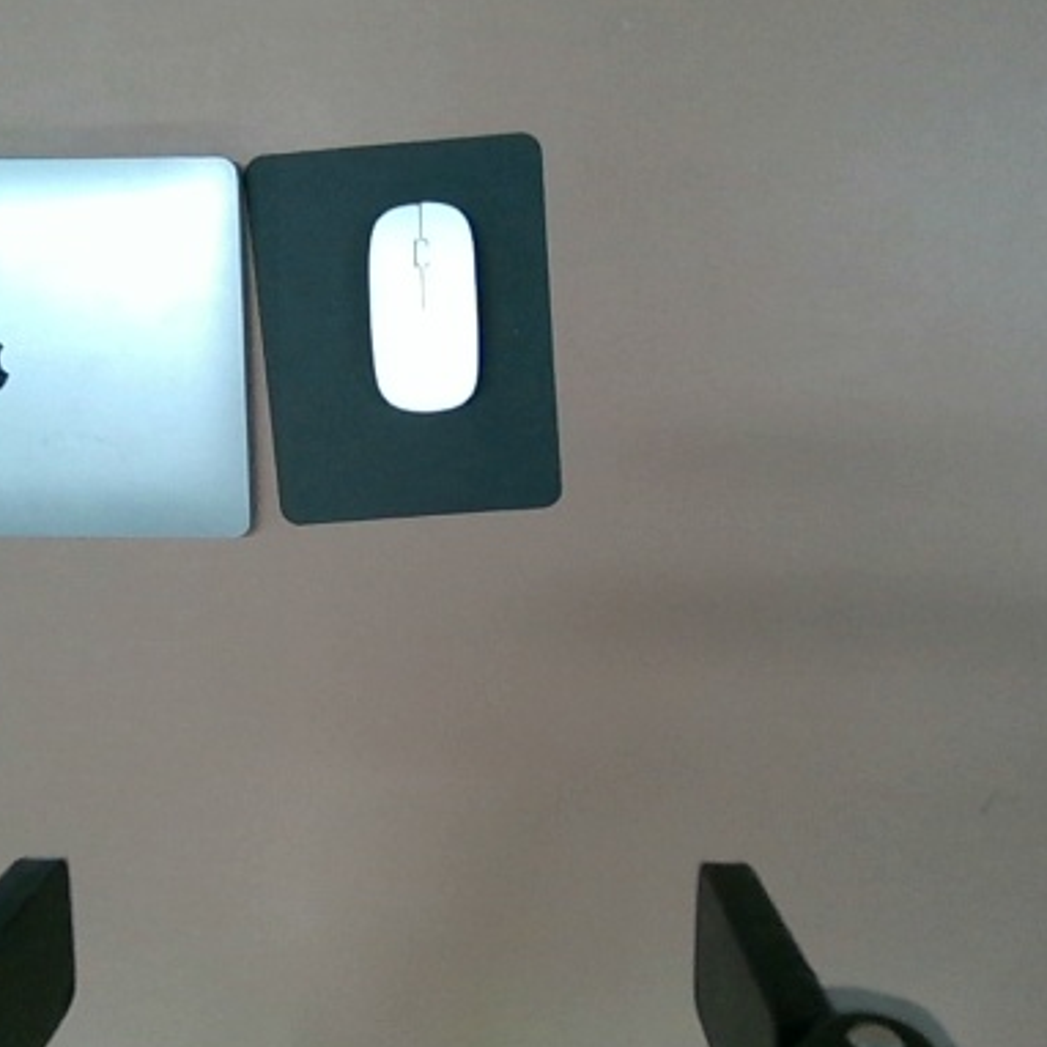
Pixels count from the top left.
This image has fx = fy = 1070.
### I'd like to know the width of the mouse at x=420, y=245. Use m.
0.057m

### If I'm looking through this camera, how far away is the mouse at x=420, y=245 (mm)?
578mm

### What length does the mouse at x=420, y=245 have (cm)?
11.4cm

